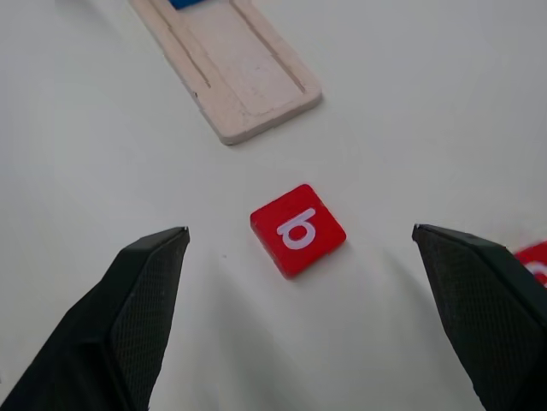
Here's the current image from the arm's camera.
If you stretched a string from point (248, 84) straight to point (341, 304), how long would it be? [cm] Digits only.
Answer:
12.2
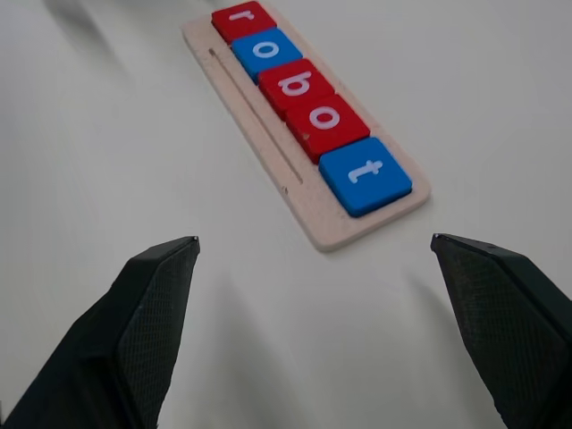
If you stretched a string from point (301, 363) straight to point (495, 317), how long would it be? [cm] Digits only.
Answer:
7.3
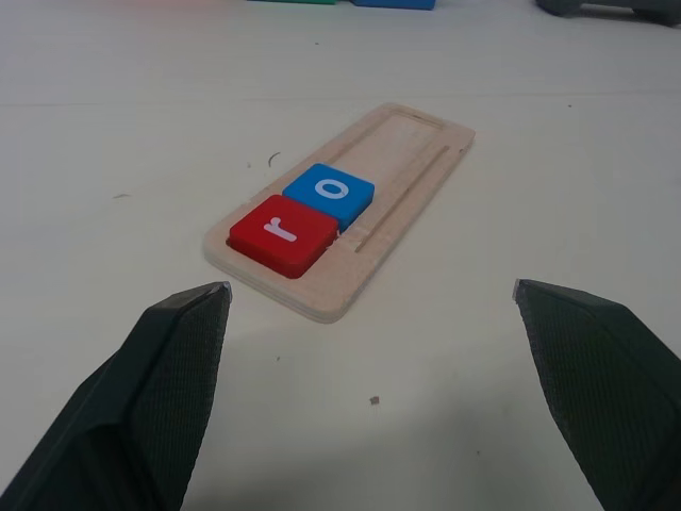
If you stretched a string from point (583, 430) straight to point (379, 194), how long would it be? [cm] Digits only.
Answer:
13.0
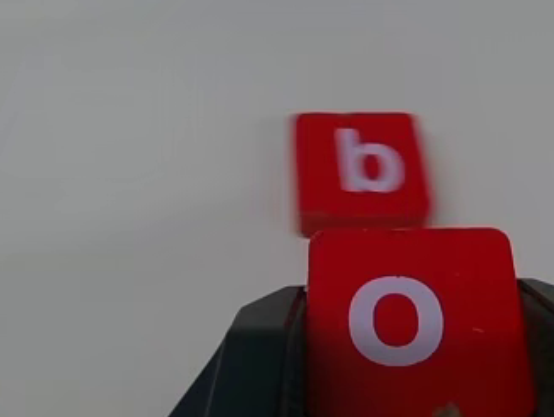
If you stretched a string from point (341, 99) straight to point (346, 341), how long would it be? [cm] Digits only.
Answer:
11.5
